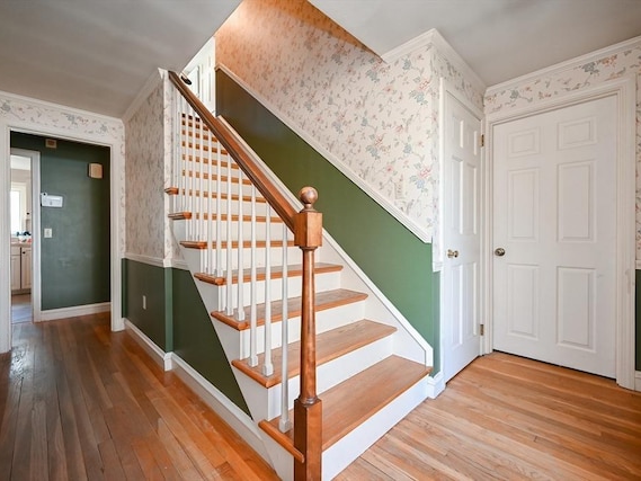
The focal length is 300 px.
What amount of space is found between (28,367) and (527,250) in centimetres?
385

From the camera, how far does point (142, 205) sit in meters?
2.66

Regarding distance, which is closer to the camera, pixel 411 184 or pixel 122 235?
pixel 411 184

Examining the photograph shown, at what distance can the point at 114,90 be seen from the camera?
2.49 meters

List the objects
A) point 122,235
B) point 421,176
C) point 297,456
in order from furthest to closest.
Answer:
point 122,235, point 421,176, point 297,456

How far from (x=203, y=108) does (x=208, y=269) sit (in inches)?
40.9

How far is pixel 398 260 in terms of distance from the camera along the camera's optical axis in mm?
1952

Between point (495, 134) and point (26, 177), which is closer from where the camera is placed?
point (495, 134)

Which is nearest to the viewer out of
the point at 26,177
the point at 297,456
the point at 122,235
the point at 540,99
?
the point at 297,456

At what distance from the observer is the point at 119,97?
103 inches

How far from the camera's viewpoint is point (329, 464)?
3.93 ft

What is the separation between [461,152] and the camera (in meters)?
2.14

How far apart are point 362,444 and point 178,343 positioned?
1.42 m

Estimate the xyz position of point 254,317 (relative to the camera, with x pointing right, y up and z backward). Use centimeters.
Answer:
(-30, -34, -133)

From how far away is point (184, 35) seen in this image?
185 centimetres

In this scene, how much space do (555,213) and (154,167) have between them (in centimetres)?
309

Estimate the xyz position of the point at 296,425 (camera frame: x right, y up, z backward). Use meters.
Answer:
(-0.09, -0.68, -1.12)

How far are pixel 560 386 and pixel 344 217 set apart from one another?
1762 mm

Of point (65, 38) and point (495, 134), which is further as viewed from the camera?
point (495, 134)

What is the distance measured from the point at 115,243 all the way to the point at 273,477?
2.73 m

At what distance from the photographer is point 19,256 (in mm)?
4822

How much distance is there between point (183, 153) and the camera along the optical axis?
7.37 ft

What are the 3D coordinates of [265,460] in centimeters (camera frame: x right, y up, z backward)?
(-24, -96, -132)
